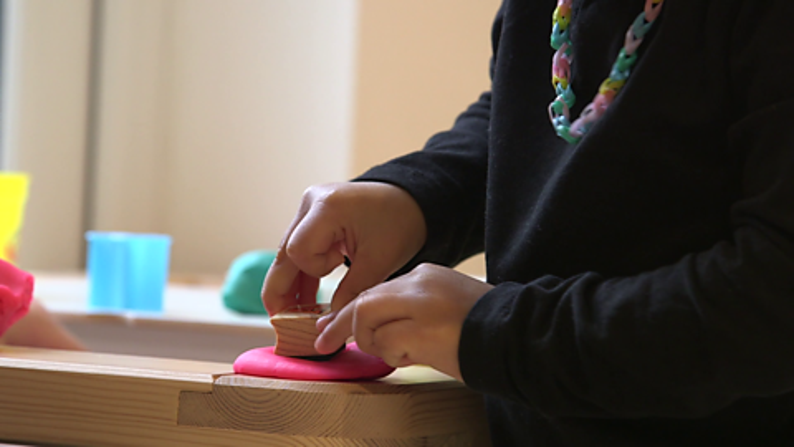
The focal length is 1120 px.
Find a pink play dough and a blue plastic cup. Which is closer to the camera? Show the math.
Pink play dough: at (313, 370), depth ≈ 56.2 cm
Blue plastic cup: at (126, 270), depth ≈ 108.4 cm
Comparison: 56.2 < 108.4
Closer to the camera: pink play dough
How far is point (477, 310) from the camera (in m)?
0.505
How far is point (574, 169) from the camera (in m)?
0.534
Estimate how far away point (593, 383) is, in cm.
48.2
